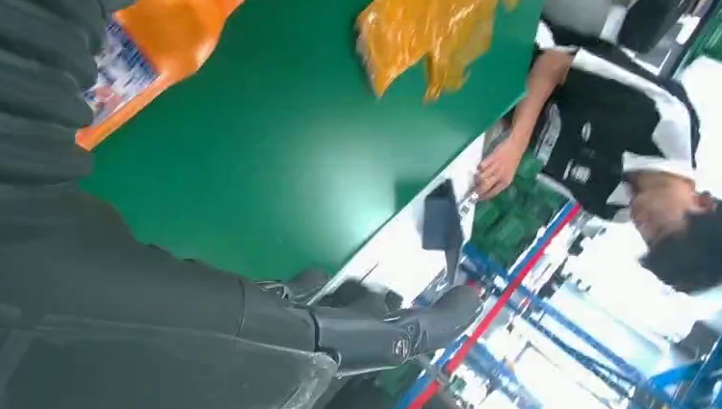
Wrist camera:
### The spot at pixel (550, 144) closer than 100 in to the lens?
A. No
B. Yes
B. Yes

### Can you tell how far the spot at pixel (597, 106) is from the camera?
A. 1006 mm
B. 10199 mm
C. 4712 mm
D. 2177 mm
A. 1006 mm

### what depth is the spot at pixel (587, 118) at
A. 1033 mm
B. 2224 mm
A. 1033 mm

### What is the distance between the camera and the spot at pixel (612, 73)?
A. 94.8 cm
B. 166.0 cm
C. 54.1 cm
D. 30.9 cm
A. 94.8 cm

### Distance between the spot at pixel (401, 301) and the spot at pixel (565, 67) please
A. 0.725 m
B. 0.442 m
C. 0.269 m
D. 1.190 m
A. 0.725 m

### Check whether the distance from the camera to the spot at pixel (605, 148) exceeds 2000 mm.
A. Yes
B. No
B. No

